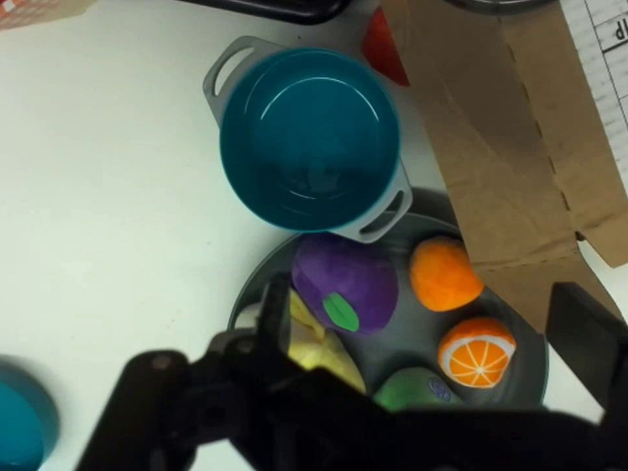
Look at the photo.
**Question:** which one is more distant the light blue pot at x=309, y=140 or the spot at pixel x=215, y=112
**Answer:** I think the light blue pot at x=309, y=140.

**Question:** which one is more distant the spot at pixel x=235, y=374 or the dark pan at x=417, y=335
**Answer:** I think the dark pan at x=417, y=335.

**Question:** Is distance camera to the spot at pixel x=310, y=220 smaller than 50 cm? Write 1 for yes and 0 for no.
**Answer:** 1

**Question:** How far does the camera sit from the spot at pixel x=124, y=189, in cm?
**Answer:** Estimated at 39.7 cm.

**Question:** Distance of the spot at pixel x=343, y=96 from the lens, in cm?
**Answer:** Its depth is about 34.6 cm.

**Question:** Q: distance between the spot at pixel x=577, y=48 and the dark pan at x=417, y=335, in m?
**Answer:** Around 0.242 m.

